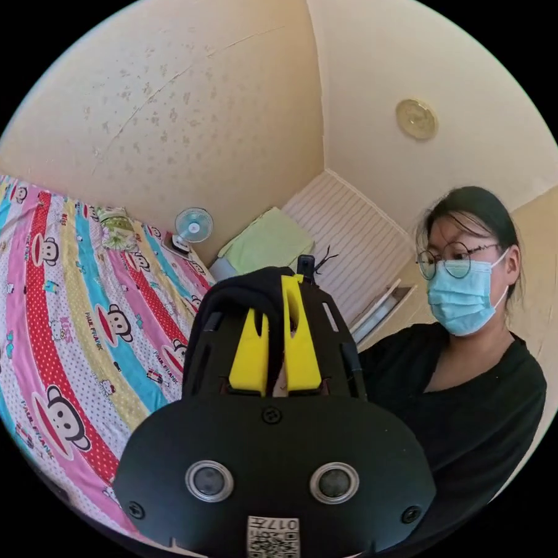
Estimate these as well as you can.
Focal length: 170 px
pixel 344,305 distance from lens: 9.1 ft
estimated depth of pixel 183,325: 3.1 ft
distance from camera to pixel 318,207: 9.4 ft
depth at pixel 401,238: 8.7 ft
